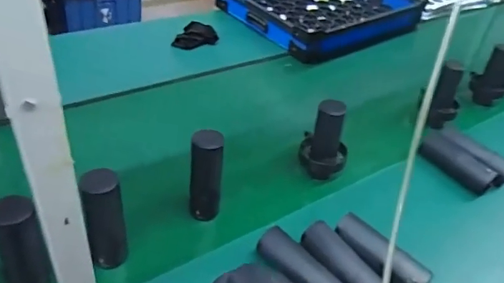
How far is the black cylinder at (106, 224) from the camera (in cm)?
66.6
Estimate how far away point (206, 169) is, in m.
0.731
